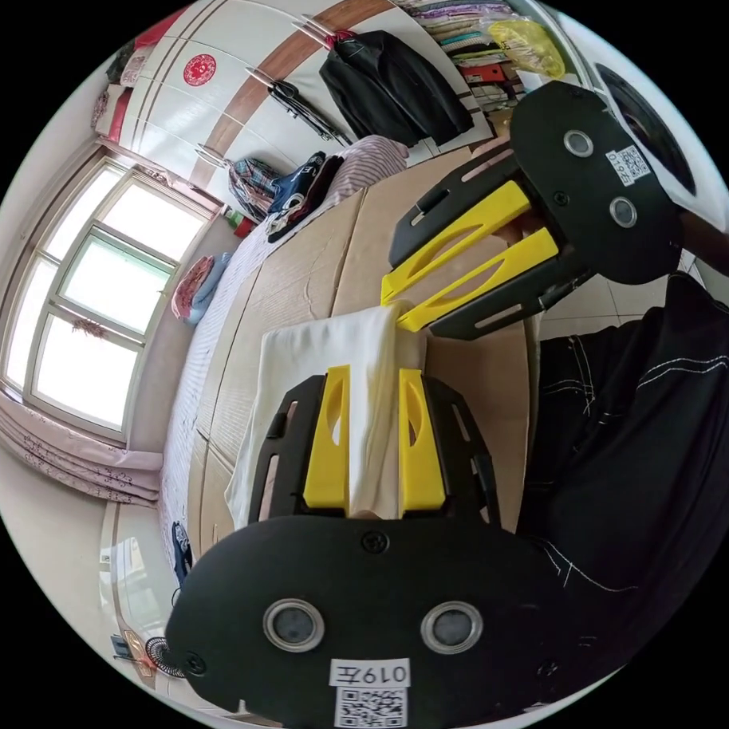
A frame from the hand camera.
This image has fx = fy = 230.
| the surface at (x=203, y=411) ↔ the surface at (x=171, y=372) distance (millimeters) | 2154 |
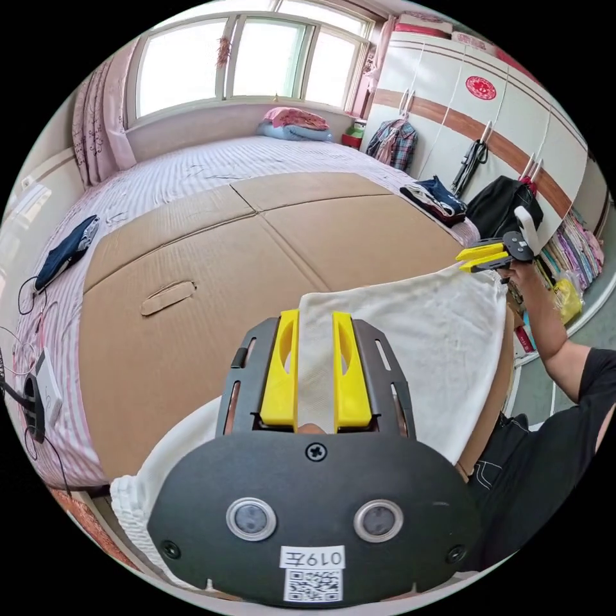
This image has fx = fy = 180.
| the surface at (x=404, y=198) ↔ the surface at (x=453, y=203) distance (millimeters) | 333 |
